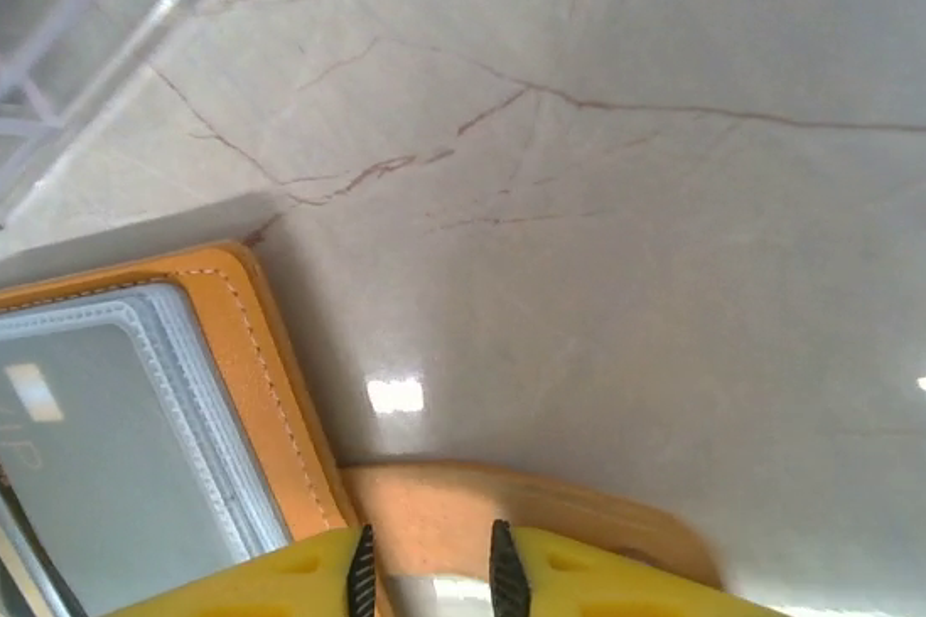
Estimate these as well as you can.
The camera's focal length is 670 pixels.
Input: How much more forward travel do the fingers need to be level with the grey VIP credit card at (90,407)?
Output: 2.2 cm
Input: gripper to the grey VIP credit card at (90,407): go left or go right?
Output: left
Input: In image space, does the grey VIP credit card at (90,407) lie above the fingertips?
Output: yes
